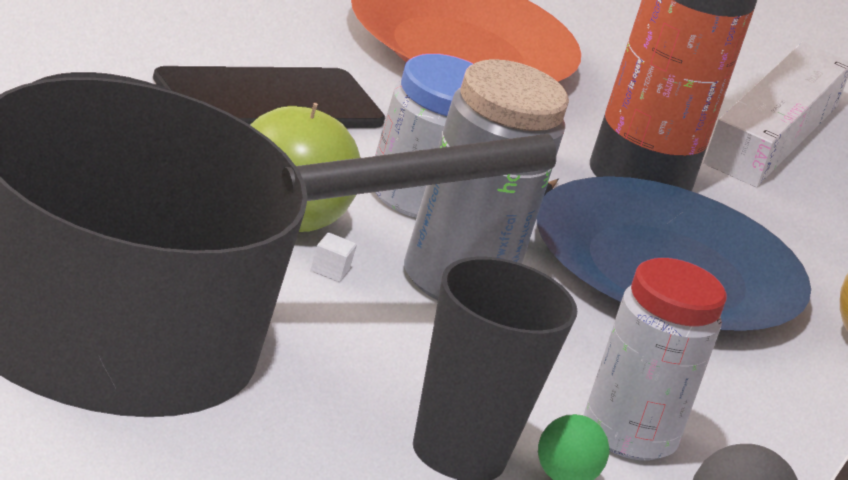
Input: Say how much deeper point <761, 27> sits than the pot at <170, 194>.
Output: ~1.9 ft
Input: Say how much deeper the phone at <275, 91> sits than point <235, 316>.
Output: ~1.3 ft
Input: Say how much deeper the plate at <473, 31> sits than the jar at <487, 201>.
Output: ~1.3 ft
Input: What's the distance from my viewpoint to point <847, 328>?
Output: ~7.4 ft
